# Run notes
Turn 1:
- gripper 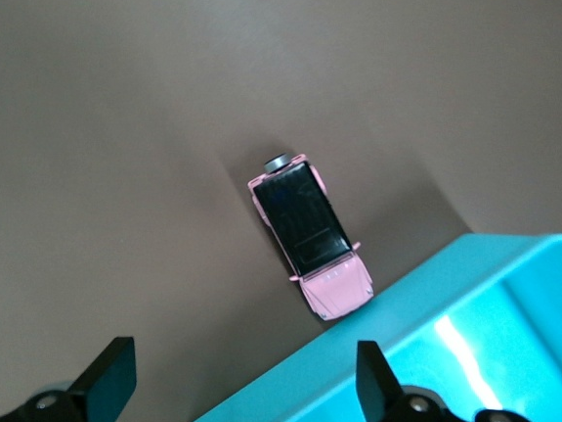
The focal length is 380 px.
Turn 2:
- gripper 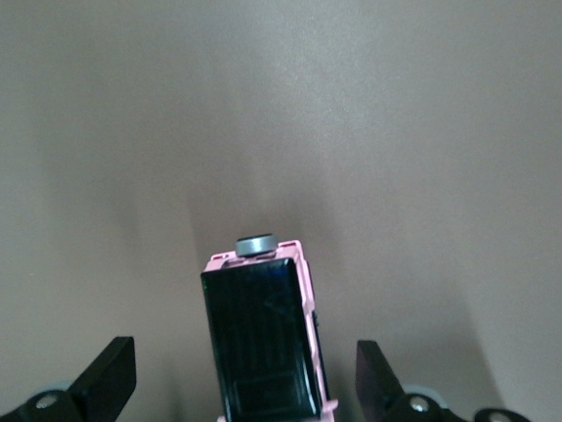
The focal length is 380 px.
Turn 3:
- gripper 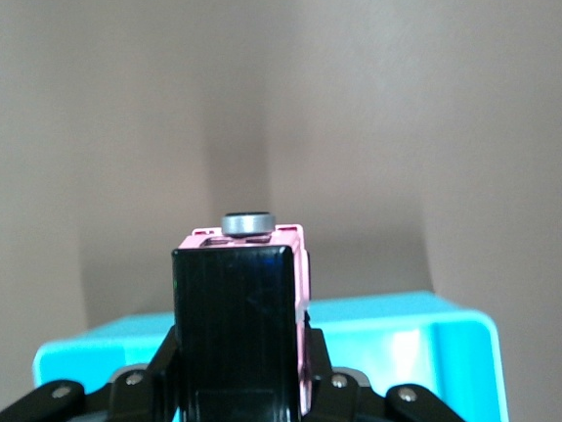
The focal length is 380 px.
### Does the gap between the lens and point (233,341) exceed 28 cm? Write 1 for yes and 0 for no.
0

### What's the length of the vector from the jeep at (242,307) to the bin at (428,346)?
26.4 cm

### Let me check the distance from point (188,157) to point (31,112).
17.6 cm

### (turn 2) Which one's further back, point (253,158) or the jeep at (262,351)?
point (253,158)

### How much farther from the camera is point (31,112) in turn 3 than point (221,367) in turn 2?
22.2 cm

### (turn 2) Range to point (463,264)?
20.9 cm

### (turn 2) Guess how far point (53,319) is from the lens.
22.1 cm

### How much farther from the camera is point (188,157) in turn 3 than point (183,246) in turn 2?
13.8 cm

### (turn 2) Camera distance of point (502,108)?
21.3 cm

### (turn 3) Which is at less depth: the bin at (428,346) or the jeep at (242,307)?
the jeep

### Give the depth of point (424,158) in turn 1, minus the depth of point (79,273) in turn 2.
8.7 cm

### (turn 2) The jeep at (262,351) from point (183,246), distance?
8.9 cm

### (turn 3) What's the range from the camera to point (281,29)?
34.3 cm

